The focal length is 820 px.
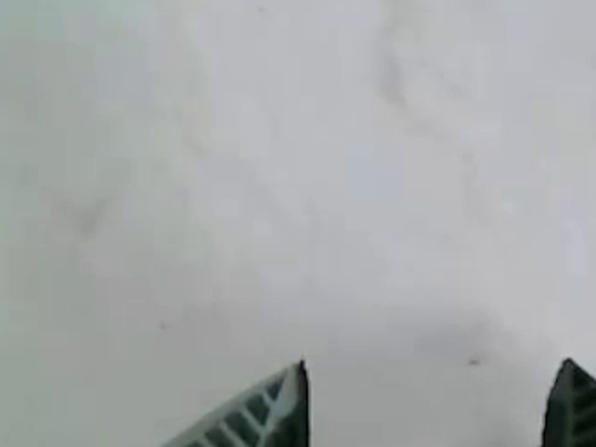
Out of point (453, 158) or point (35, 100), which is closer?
point (453, 158)

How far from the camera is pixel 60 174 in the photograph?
0.171m

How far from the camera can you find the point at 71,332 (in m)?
0.170

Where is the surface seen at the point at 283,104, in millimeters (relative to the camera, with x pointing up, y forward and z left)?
(22, 154, 3)

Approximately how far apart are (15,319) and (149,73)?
0.059m

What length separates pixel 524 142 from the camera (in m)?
0.138

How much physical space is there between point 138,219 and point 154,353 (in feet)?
0.087

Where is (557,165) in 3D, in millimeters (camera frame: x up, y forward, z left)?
(10, 136, -44)

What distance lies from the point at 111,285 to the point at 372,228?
0.055m

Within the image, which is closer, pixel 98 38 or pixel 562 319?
pixel 562 319

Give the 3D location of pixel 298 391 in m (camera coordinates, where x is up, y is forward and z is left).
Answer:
(-0.025, 0.120, 0.000)

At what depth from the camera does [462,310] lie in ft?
0.465

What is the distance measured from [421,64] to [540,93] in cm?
2.2

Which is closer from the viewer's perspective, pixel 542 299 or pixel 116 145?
pixel 542 299

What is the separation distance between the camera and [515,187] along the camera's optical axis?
0.455 ft

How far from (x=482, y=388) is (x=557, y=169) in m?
0.040

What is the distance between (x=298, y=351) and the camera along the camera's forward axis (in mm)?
153

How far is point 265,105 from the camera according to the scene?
0.155 m

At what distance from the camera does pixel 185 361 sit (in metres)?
0.161

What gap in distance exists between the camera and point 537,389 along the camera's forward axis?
137 mm

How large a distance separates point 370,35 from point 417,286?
1.82 inches
